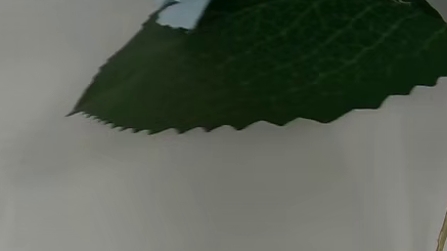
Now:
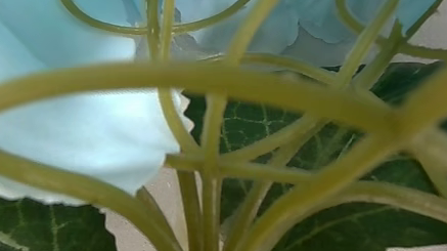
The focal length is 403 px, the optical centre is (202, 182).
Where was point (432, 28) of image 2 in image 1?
out of view
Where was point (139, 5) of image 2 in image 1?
out of view
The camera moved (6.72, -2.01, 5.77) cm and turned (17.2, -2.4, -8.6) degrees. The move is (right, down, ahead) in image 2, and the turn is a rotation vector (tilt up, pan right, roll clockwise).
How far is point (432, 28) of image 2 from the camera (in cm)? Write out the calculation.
Same point in image 1: out of view, so can't triangulate
Estimated depth ≈ 9.0 cm
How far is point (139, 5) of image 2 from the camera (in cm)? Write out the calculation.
Same point in image 1: out of view, so can't triangulate
Estimated depth ≈ 8.6 cm
